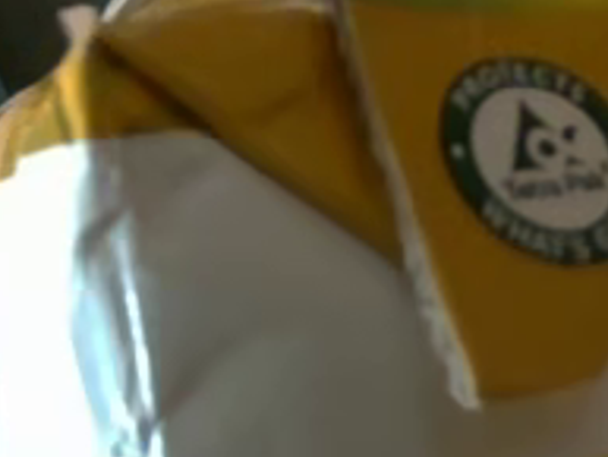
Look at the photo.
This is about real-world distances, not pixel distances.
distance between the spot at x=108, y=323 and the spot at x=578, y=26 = 3.3 cm
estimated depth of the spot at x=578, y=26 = 6.2 cm
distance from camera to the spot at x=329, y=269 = 5.6 cm
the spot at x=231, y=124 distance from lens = 5.6 cm
